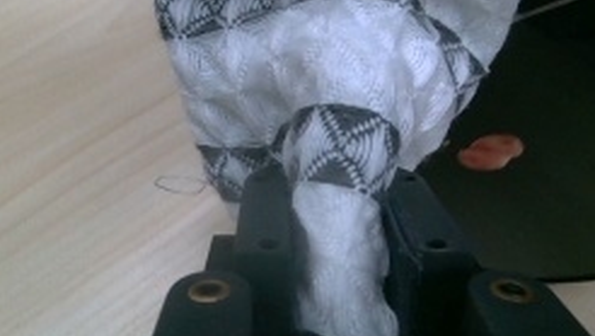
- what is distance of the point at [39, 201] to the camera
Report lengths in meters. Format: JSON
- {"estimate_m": 0.220}
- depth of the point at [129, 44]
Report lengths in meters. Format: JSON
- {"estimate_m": 0.259}
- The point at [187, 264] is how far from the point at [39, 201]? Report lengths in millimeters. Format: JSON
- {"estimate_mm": 69}
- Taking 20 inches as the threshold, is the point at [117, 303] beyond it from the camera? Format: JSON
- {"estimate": false}
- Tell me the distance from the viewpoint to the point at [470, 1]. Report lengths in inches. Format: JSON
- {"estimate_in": 4.1}
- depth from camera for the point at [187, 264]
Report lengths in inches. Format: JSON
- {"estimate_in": 8.6}
